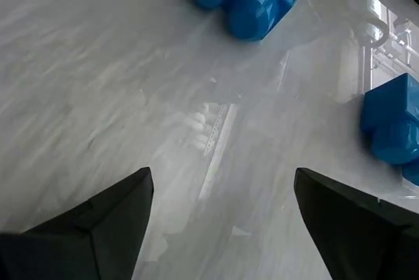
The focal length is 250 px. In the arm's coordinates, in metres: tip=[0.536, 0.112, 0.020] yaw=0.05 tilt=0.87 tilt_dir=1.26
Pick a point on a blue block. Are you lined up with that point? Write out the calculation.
Blue block: pixel (405, 127)
Spot straight below the gripper: (208, 190)
Offset right in the image ≈ 0.130 m
Offset up in the image ≈ 0.048 m
Image right, in the arm's axes = (cos(yaw), sin(yaw)) = (cos(0.05), sin(0.05)) = (0.999, 0.050)
Image up, in the arm's axes = (-sin(yaw), cos(yaw)) = (-0.050, 0.999)
Move = offset right × image right + offset up × image up = 0.130 × (0.999, 0.050) + 0.048 × (-0.050, 0.999) = (0.127, 0.054) m
Target = tip + move = (0.536, 0.112) + (0.127, 0.054) = (0.663, 0.166) m
Length of the move = √(0.127² + 0.054²) = 0.138 m
Lined up (within 0.02 m)? 0.138 ≥ 0.02, so no
